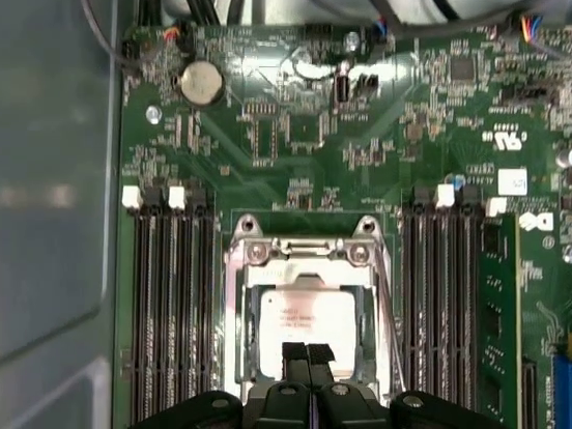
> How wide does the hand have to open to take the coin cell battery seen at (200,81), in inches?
0.8 in
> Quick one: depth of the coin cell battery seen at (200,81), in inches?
7.5 in
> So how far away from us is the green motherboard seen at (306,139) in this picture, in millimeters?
194 mm
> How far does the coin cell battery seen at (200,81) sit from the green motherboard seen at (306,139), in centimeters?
5.6 cm
